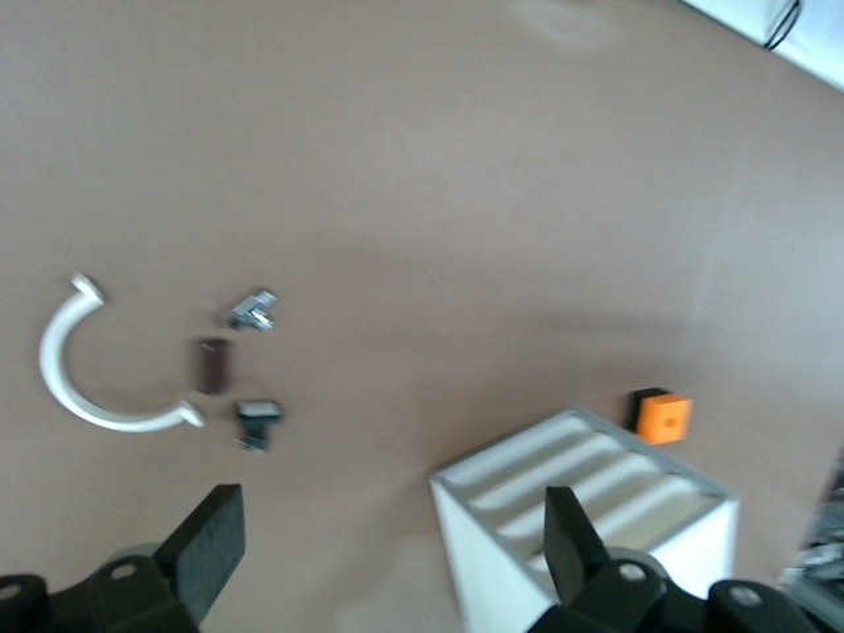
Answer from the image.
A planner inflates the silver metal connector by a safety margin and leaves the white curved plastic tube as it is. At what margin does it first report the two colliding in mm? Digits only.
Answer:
92
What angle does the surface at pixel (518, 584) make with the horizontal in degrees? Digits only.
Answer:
88
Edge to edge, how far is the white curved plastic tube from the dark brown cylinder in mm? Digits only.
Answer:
18
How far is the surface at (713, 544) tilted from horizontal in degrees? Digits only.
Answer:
1
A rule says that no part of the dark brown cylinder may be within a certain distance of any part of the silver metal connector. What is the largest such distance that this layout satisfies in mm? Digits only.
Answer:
16
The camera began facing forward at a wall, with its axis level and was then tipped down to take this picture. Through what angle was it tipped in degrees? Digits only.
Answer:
61
